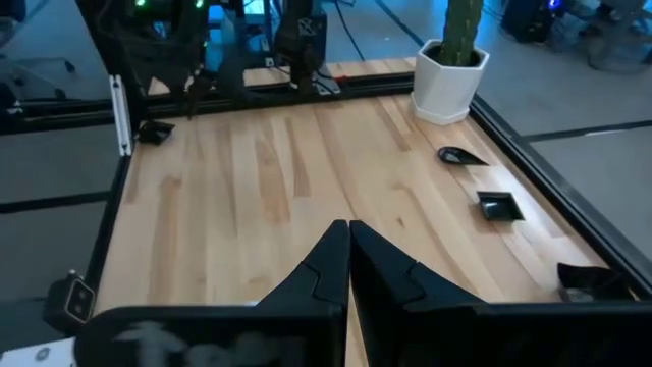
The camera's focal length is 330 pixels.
Operator: To lose sight of the small square black plate at (x=499, y=205) as quickly as possible by panning, which way should the camera go, right or left?
Robot: left
Operator: Would the horizontal pixel coordinate of the centre be smaller than that of the glossy black teardrop-shaped mini plate at (x=453, y=156)?
Robot: yes
